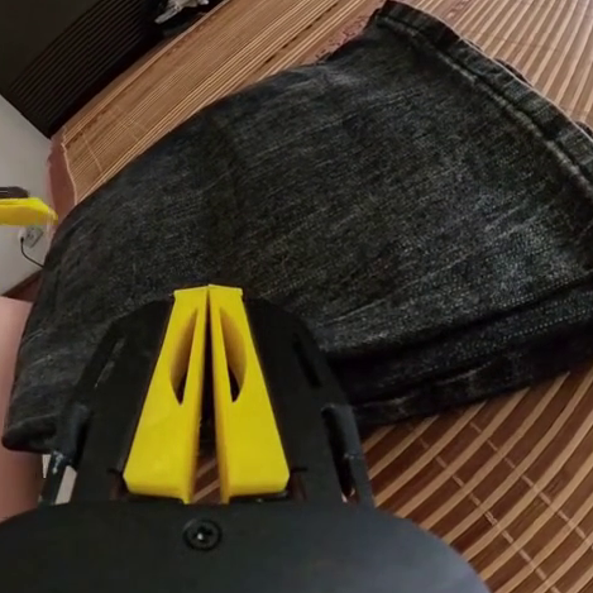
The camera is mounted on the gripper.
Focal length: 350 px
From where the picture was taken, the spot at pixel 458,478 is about 6 inches away.
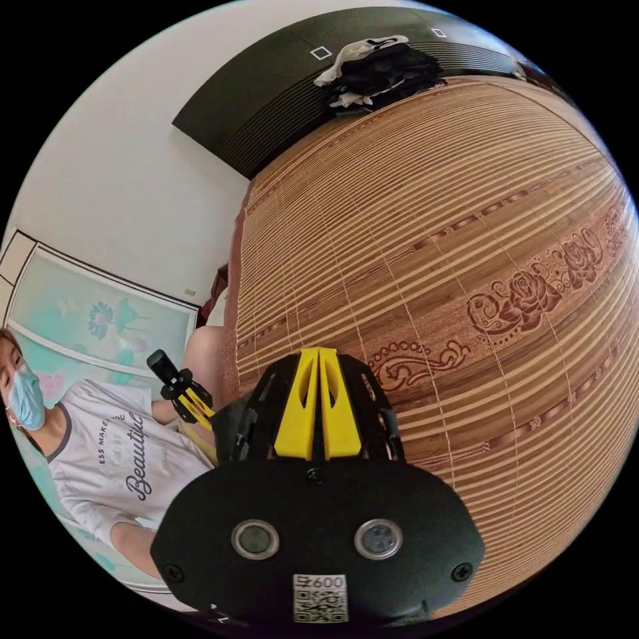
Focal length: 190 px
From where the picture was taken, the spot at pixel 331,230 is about 12 inches away.
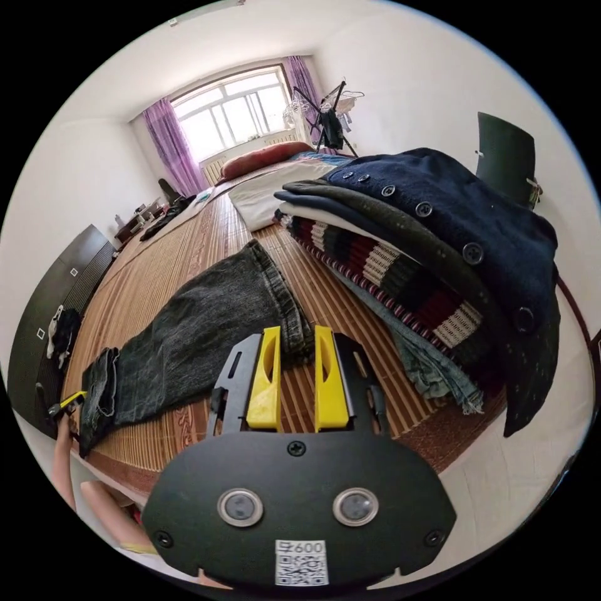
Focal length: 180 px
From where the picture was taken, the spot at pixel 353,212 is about 7 inches away.
